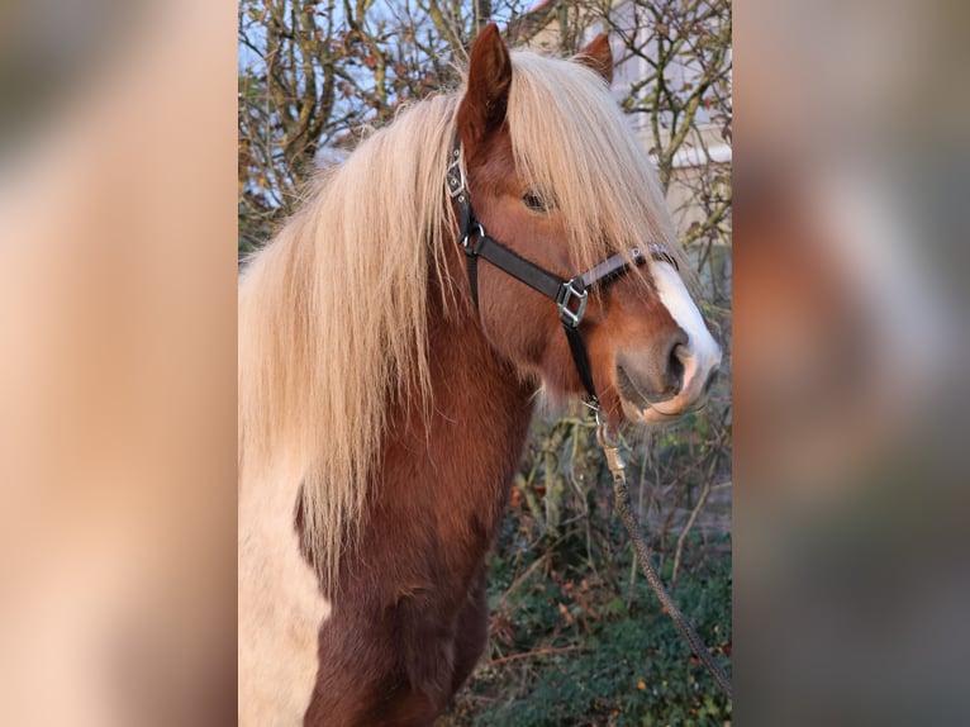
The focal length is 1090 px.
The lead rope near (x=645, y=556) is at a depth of 1.55 meters.
